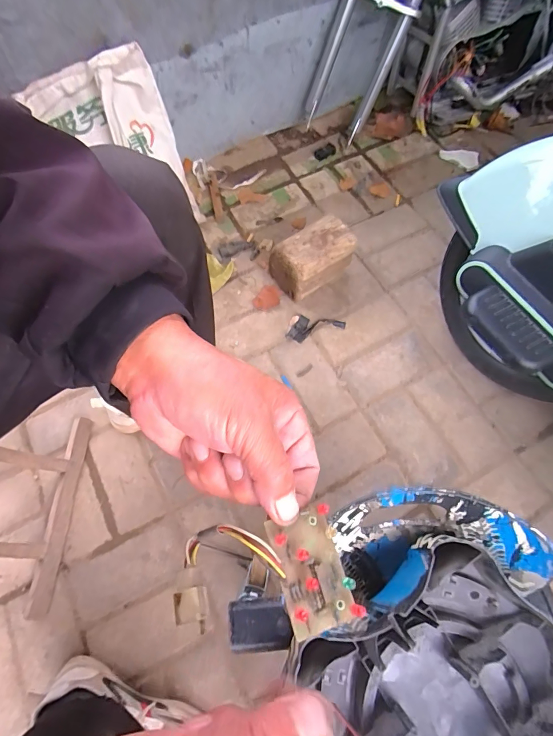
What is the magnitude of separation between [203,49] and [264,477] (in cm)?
95.5

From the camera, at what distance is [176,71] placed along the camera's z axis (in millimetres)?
803

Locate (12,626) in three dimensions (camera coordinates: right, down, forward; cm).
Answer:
(-43.3, 42.4, 59.0)

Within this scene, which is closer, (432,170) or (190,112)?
(190,112)

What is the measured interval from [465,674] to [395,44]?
52.70 inches

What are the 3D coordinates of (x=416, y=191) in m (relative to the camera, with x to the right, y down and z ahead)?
(0.361, -0.457, 0.995)

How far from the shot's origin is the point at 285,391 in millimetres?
240

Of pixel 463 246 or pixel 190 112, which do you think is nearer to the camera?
pixel 463 246

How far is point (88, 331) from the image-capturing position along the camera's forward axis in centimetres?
21.6

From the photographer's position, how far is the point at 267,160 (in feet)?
3.376

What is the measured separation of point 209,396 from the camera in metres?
0.202

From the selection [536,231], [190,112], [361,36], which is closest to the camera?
[536,231]

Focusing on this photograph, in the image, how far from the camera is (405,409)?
0.737 meters

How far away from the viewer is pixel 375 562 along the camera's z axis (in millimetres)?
438

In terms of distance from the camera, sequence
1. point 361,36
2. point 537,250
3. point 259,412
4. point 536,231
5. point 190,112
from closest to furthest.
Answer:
1. point 259,412
2. point 537,250
3. point 536,231
4. point 190,112
5. point 361,36

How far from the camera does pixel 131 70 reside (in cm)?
68.8

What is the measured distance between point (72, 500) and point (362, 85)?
4.289 feet

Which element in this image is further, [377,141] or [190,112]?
[377,141]

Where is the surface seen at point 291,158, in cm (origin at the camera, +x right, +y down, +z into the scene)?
(4.0, -57.0, 102.8)

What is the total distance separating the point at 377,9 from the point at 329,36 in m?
0.125

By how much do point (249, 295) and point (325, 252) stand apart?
0.197 m

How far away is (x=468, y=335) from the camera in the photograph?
0.768 metres

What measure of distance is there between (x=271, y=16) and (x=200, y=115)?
0.811 feet
